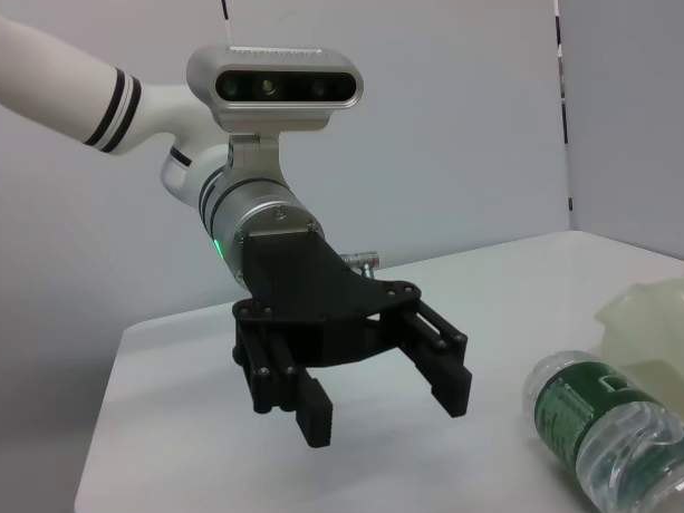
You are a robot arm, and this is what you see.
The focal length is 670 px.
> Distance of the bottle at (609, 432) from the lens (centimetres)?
Approximately 32.6cm.
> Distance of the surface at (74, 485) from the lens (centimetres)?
Approximately 84.2cm.
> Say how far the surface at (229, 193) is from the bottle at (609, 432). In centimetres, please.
Approximately 23.3cm.
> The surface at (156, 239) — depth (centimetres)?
Approximately 81.8cm.
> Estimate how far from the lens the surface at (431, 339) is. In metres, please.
Approximately 0.283m.
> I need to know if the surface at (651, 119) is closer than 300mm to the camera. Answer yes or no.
No.
